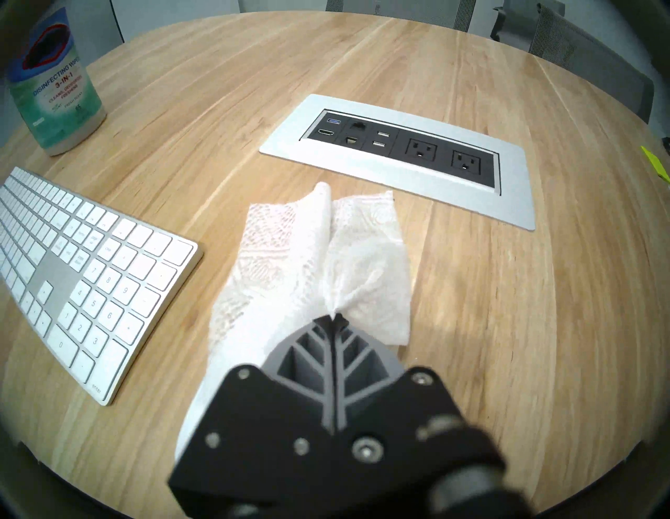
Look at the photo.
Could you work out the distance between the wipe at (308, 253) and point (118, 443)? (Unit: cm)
I'd say 15.4 centimetres.

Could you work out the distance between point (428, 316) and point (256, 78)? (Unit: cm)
I'd say 35.8 centimetres.

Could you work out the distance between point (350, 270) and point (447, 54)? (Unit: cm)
I'd say 47.3 centimetres.

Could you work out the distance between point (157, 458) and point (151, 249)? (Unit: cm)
I'd say 12.8 centimetres.

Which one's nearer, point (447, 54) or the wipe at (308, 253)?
Going with the wipe at (308, 253).

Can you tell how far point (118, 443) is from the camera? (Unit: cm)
Somewhere near 10.6 centimetres.

